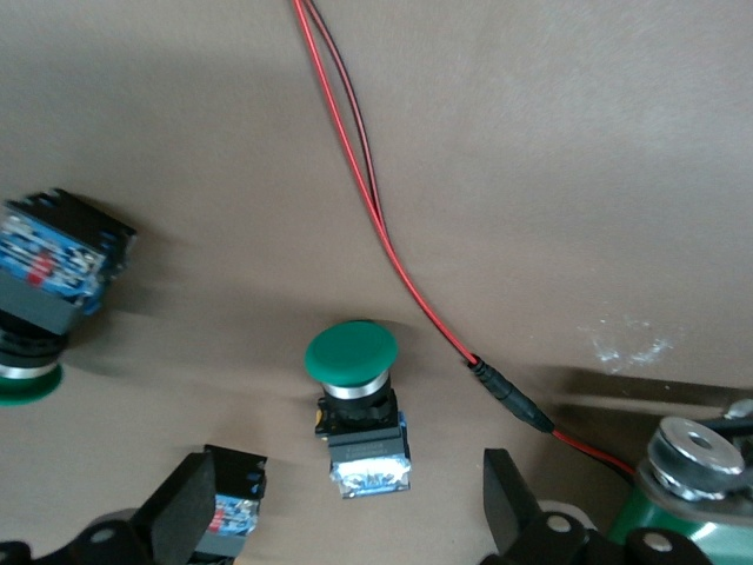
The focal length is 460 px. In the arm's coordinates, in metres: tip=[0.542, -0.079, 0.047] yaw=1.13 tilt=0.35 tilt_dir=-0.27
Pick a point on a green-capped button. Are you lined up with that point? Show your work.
Green-capped button: at (354, 405)
Spot straight below the gripper: (350, 408)
Error right in the picture ~ 0.001 m
Error up in the picture ~ 0.002 m
Picture right, in the arm's axes = (cos(yaw), sin(yaw)) = (cos(1.13), sin(1.13)) = (0.427, 0.904)
Picture up, in the arm's axes = (-sin(yaw), cos(yaw)) = (-0.904, 0.427)
Move = error right * picture right + error up * picture up = 0.001 * (0.427, 0.904) + 0.002 * (-0.904, 0.427) = (-0.001, 0.002) m
Target = tip + move = (0.542, -0.079) + (-0.001, 0.002) = (0.541, -0.077) m
Distance to move = sqrt((-0.001)**2 + 0.002**2) = 0.002 m
Lined up (within 0.02 m)? 0.002 < 0.02, so yes
